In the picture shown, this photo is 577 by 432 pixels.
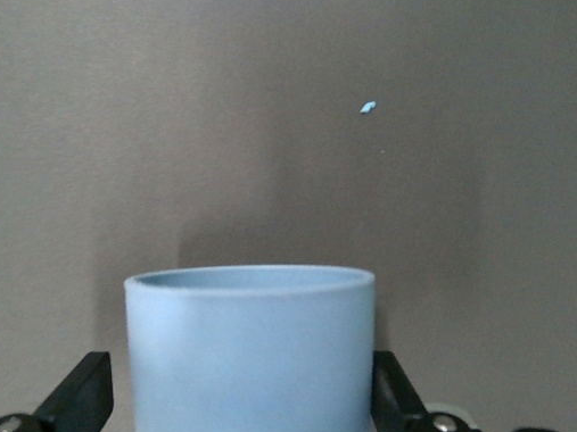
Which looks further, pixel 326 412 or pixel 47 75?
pixel 47 75

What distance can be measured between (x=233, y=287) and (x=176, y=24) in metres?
0.12

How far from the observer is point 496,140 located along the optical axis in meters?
0.20

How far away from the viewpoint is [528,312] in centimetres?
19.5

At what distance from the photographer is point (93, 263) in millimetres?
177

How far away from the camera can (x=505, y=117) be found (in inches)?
8.11

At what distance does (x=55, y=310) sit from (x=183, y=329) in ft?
0.30

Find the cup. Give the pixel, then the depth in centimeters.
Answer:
(249, 392), 11.0 centimeters

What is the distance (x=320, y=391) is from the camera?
117 millimetres

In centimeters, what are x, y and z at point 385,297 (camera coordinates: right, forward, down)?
(4.1, 18.9, 3.4)

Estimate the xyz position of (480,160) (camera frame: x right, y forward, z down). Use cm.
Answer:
(8.6, 20.2, -2.5)

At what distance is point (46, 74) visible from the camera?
0.608 ft

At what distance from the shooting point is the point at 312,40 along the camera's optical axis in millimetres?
201

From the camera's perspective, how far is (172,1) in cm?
19.6

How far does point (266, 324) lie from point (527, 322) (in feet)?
0.45

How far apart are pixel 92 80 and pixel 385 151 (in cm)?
13.3

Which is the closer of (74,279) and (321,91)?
(74,279)

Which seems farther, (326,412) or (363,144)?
(363,144)
